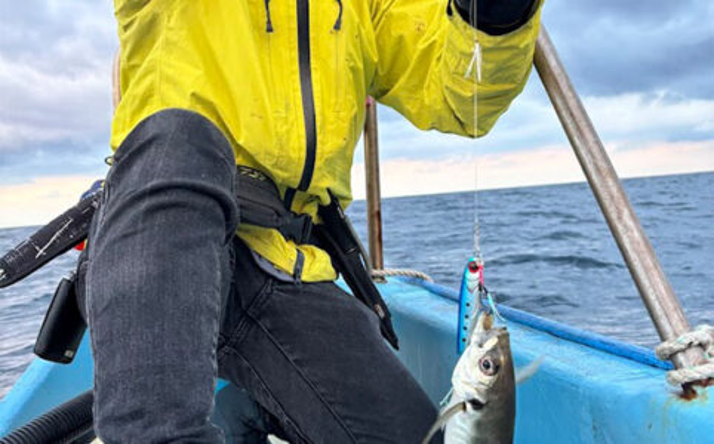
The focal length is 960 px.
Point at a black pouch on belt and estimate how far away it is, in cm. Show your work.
Position in the image: (351, 264)
Edges: (322, 206), (397, 348)
Size in the image = sqrt((397 - 322)**2 + (348 - 206)**2) = 161 px
Real size ~ 28.1 cm
Depth = focal length * real size / size in the image = 960 * 28.1 / 161 = 167.6 cm
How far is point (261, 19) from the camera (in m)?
1.46
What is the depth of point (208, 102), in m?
1.39
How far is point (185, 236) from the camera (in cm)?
119.5
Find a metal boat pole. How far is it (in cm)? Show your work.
Position in the image: (614, 203)
Edges: (539, 34), (691, 363)
Size in the image = sqrt((691 - 539)**2 + (363 - 34)**2) = 362 px
Real size ~ 51.7 cm
Depth = focal length * real size / size in the image = 960 * 51.7 / 362 = 137.1 cm
